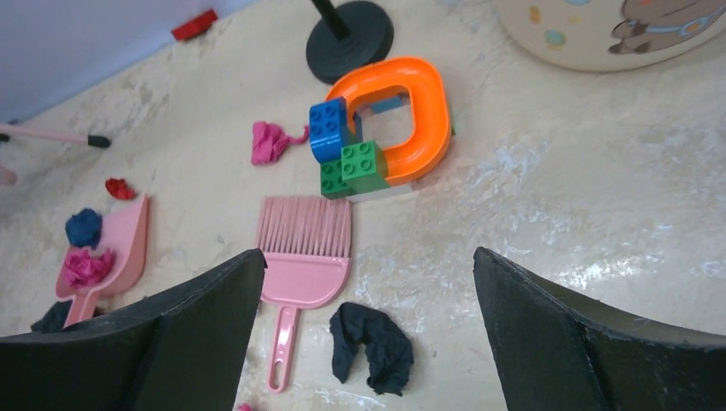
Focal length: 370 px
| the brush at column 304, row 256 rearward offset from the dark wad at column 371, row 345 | 62 mm |
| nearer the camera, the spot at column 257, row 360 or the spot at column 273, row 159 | the spot at column 257, row 360 |
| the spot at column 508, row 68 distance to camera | 355 mm |
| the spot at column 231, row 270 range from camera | 114 mm |
